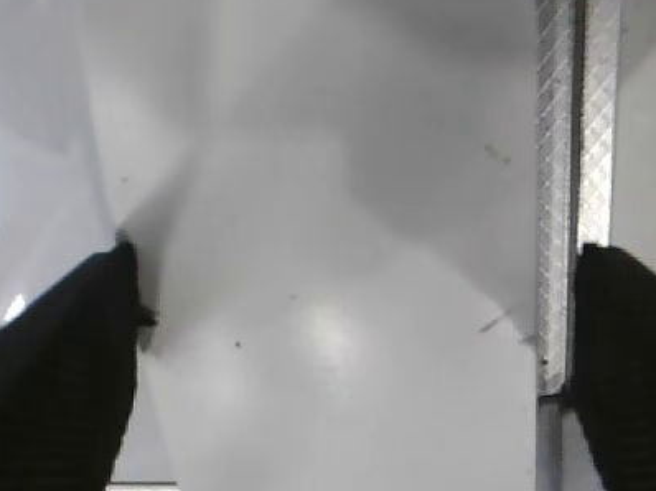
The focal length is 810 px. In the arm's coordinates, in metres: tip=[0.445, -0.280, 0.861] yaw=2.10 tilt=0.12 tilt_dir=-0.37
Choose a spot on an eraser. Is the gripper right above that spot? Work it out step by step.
Eraser: pixel (320, 178)
Where the gripper would land: (352, 275)
Offset right in the image ≈ -0.005 m
Offset up in the image ≈ 0.016 m
Image right, in the arm's axes = (cos(yaw), sin(yaw)) = (cos(2.10), sin(2.10)) = (-0.505, 0.863)
Image up, in the arm's axes = (-sin(yaw), cos(yaw)) = (-0.863, -0.505)
Move = offset right * image right + offset up * image up = -0.005 * (-0.505, 0.863) + 0.016 * (-0.863, -0.505) = (-0.011, -0.012) m
Target = tip + move = (0.445, -0.280) + (-0.011, -0.012) = (0.434, -0.292) m
Length of the move = sqrt((-0.011)^2 + (-0.012)^2) = 0.016 m
Lined up (within 0.02 m)? 0.016 < 0.02, so yes
